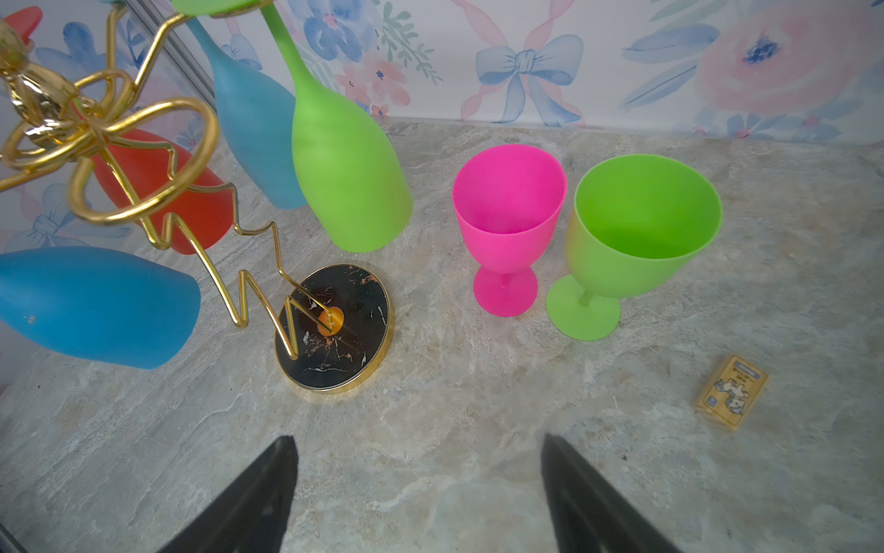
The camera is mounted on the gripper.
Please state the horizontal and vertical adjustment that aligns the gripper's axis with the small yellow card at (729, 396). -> Right by 10.8 inches; down by 4.8 inches
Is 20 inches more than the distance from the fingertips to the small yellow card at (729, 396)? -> Yes
